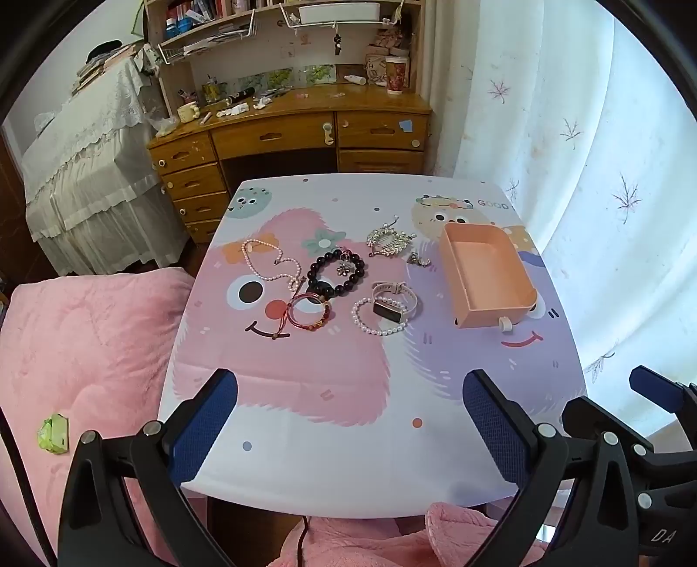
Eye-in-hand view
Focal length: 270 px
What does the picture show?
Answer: Several pieces of beaded jewelry and an open tray lie on a table with a cartoon-print cover, with gripper jaws in front and a wooden desk behind.
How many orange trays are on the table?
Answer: Just one.
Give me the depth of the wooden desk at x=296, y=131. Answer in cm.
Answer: The wooden desk at x=296, y=131 lies at roughly 83.9 centimeters from the camera.
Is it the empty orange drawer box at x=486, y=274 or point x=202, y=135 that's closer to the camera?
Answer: Comparing the empty orange drawer box at x=486, y=274 with point x=202, y=135, the nearer to the camera is the empty orange drawer box at x=486, y=274.
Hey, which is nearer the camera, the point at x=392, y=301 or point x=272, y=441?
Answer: Checking the point at x=392, y=301 against point x=272, y=441, the one with less depth is point x=272, y=441.
